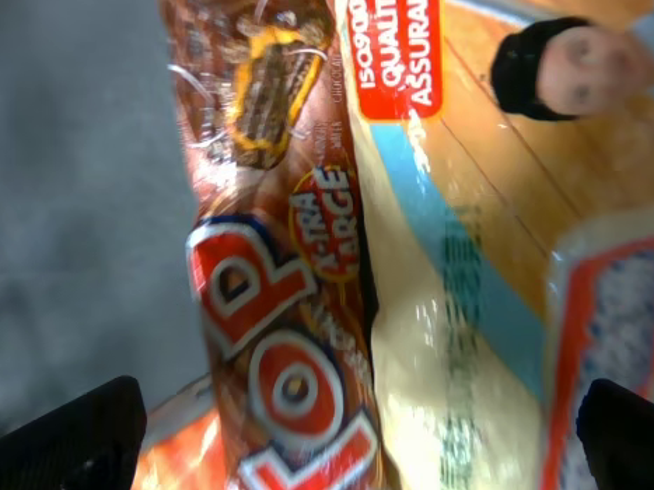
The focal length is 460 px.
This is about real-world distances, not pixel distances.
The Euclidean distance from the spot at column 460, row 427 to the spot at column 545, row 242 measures 4.7 cm.
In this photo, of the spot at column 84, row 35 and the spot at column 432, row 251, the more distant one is the spot at column 84, row 35.
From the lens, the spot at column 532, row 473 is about 9.9 cm away.
